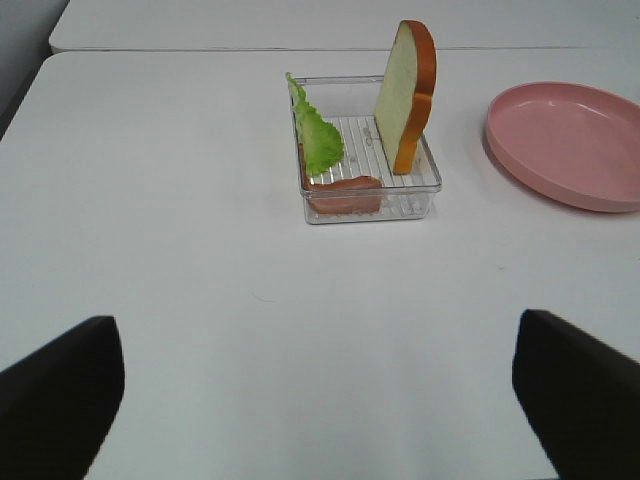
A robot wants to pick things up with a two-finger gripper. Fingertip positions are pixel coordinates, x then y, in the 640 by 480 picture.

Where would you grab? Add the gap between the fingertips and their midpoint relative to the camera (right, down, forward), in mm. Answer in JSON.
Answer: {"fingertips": [[380, 55], [440, 54]], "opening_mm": 60, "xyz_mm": [91, -160, 487]}

